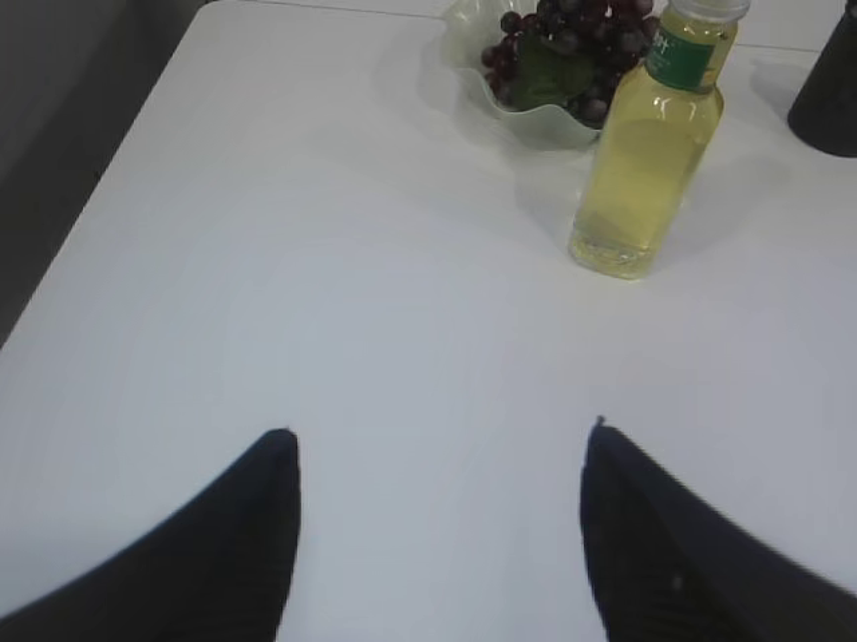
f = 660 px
### Tell me how far the end effector's fingertips are from the pale green plate at x=529, y=123. Tell me briefly.
Something like 449mm.

